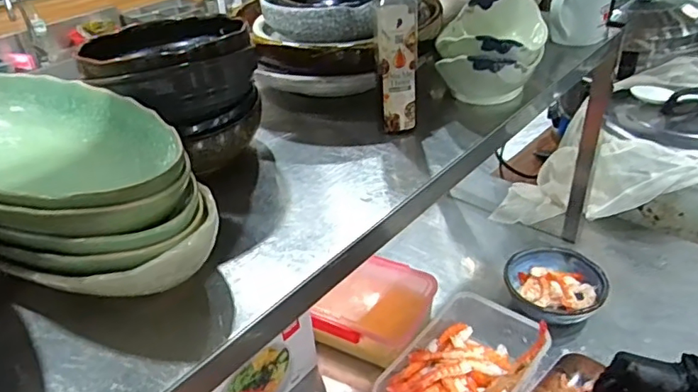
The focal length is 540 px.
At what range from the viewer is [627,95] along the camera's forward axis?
1.119m

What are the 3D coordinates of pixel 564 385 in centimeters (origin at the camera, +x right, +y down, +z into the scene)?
(31.5, 27.8, 79.2)

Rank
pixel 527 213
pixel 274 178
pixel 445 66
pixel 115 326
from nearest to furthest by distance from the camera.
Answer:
1. pixel 115 326
2. pixel 274 178
3. pixel 445 66
4. pixel 527 213

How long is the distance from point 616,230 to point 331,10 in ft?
2.513

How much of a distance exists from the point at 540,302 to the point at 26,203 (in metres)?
0.785

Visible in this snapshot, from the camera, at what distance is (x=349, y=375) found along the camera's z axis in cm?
85.4

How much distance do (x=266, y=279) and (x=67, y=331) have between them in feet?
0.482

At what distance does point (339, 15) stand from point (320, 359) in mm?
540

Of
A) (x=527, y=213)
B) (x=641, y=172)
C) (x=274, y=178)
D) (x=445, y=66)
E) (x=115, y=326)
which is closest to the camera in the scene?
(x=115, y=326)

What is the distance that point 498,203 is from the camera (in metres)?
1.165

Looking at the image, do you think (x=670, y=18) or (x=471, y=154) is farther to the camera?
(x=670, y=18)

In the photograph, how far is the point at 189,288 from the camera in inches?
16.39

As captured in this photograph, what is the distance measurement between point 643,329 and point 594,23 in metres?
0.497

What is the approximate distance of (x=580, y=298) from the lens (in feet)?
2.904

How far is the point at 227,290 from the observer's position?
1.347 feet

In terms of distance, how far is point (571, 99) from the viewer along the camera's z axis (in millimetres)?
1382

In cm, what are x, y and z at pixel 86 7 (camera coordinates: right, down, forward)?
(-103.0, -74.1, 212.3)

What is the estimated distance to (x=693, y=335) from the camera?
2.865ft

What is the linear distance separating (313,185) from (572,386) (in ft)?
1.737

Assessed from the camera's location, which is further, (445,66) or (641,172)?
(641,172)

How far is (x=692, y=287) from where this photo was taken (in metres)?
0.956

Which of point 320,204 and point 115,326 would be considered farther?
point 320,204

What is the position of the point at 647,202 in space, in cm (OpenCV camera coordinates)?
(56.6, 1.2, 102.5)
